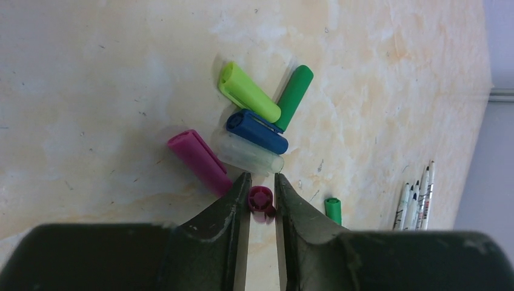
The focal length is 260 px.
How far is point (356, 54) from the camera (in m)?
0.211
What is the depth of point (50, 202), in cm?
9.3
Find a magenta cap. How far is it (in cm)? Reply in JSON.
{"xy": [186, 143], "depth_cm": 11.6}
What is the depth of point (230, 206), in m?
0.094
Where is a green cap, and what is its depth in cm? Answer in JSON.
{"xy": [238, 87], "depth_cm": 12.7}
